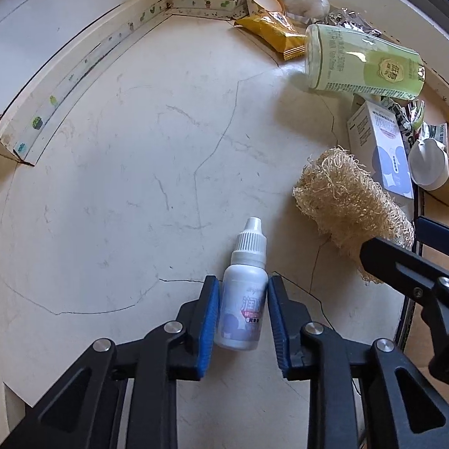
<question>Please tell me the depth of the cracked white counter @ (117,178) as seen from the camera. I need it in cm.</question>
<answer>It's about 14.1 cm away.</answer>
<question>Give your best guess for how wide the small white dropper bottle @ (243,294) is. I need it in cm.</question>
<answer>roughly 2.3 cm</answer>
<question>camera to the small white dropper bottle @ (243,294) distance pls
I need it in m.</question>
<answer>I'd estimate 0.112 m.</answer>
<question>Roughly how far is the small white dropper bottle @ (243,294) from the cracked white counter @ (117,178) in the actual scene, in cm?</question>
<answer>Just about 10.9 cm.</answer>
